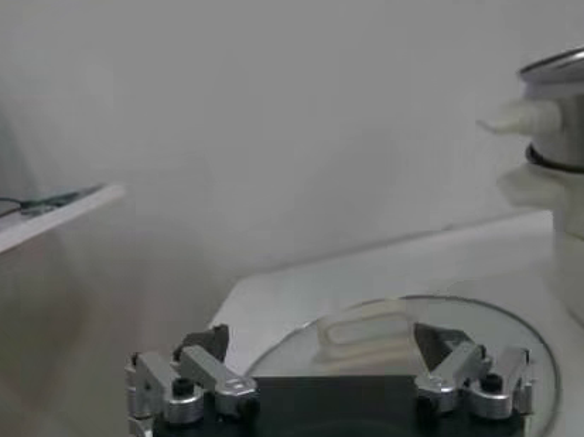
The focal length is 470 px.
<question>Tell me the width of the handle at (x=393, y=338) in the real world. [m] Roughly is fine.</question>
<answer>0.04 m</answer>
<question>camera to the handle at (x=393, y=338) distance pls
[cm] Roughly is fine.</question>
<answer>40 cm</answer>
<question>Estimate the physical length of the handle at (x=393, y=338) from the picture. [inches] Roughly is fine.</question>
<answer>3 in</answer>
